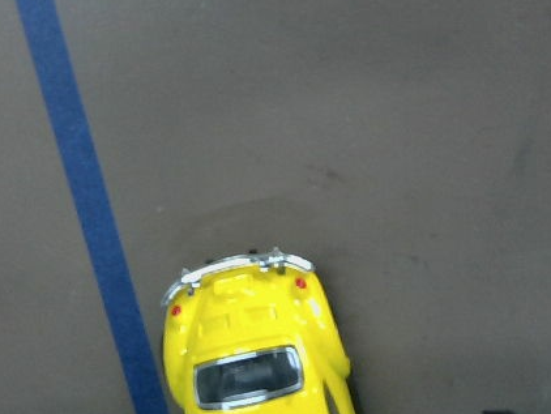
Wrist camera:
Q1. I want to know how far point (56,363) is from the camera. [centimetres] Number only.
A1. 17.8

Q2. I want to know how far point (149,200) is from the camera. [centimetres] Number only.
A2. 16.6

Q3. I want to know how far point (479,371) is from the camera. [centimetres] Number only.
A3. 17.0

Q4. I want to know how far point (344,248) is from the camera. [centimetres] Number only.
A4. 16.5

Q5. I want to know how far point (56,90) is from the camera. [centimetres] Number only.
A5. 16.0

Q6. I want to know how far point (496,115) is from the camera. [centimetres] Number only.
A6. 15.5

